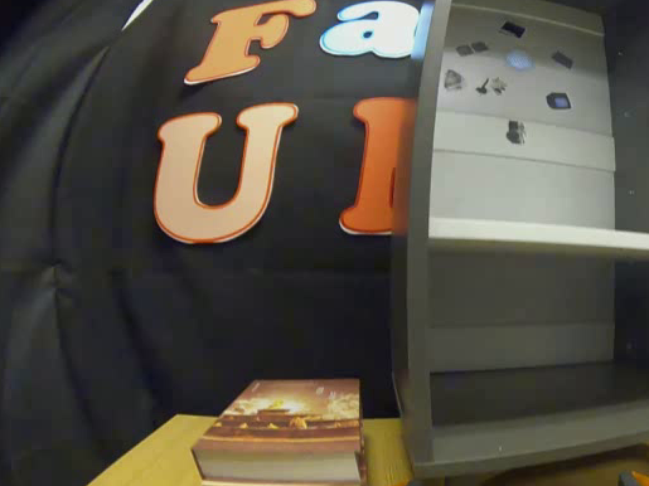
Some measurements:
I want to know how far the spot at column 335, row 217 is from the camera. 0.740 meters
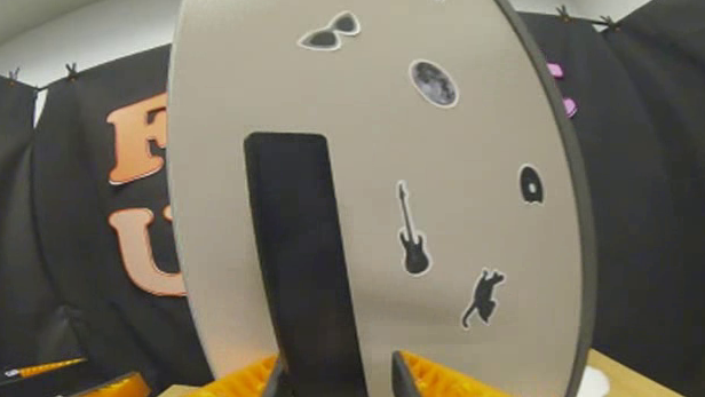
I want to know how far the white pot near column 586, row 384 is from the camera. 0.259 meters
